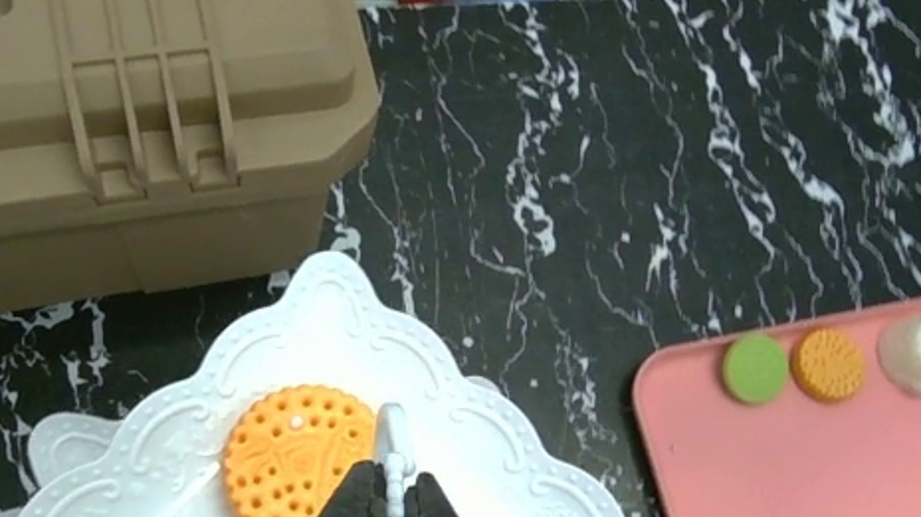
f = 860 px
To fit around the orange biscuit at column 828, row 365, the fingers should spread 4.8cm.
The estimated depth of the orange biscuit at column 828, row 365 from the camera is 55.9cm.
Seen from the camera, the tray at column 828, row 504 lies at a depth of 54.2cm.
